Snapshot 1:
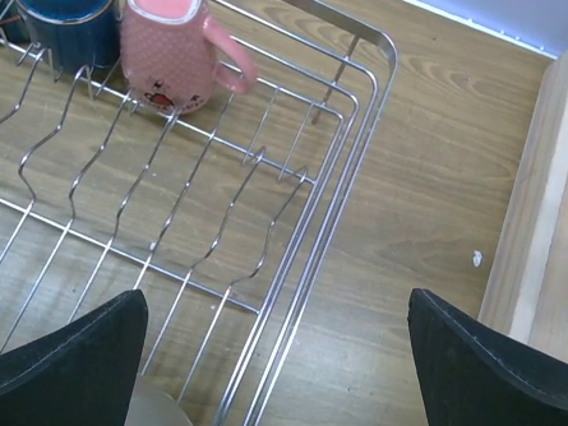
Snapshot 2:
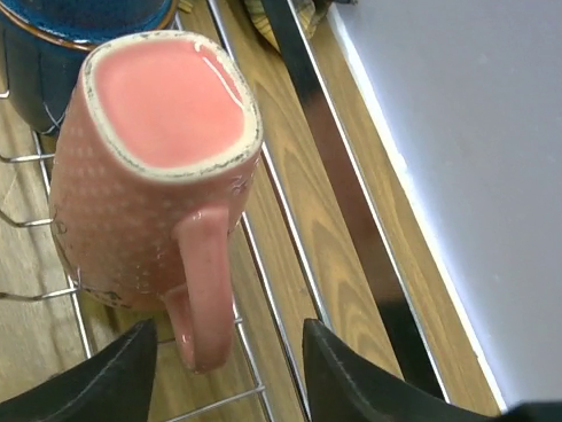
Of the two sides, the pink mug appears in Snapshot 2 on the left.
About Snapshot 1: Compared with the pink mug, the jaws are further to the right in the image.
